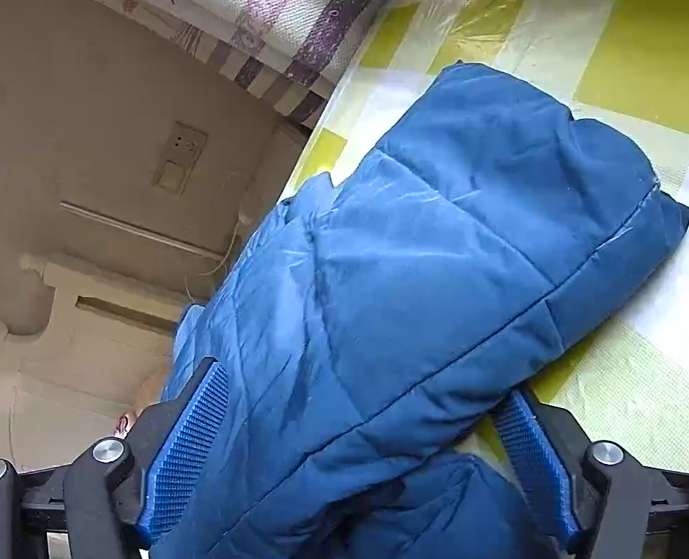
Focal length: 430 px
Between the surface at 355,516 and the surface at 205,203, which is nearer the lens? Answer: The surface at 355,516.
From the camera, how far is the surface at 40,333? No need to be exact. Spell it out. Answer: One hundred four centimetres.
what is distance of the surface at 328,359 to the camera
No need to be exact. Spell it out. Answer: Twelve centimetres.
